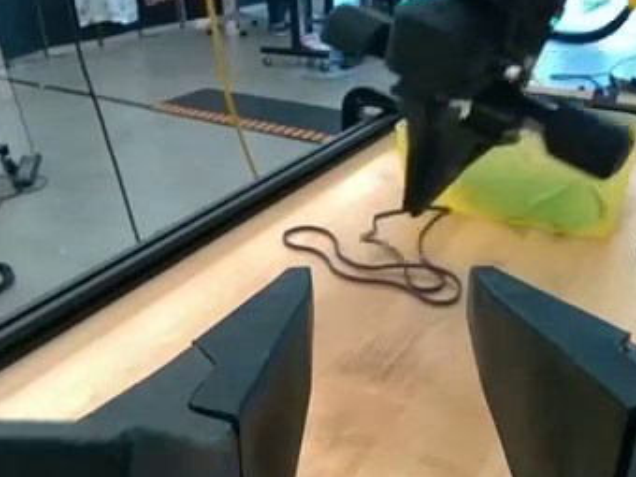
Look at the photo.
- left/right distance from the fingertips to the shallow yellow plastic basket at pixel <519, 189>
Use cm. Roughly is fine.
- Right: 13 cm
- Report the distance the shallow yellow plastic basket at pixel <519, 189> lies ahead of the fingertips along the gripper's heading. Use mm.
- 349 mm
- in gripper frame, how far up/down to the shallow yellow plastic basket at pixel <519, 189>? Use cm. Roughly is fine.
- Down: 10 cm
